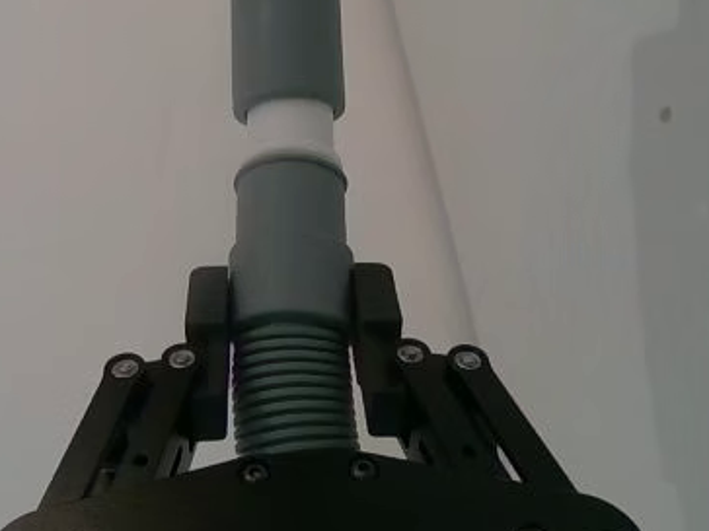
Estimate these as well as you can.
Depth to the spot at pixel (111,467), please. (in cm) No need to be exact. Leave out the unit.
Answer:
12
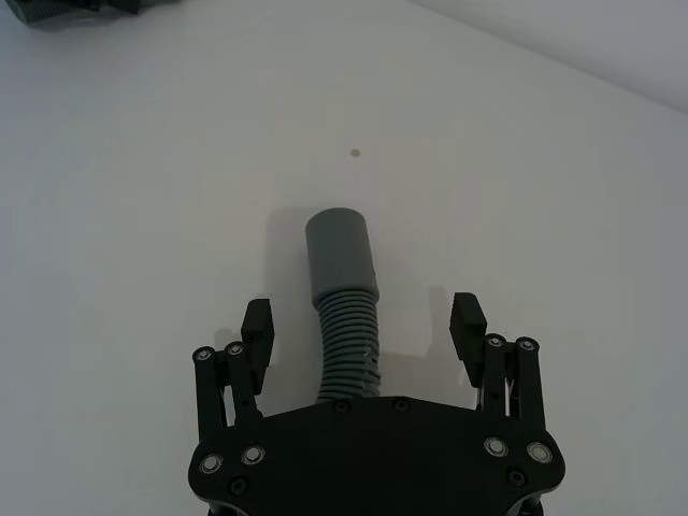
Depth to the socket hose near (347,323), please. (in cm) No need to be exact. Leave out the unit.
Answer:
16
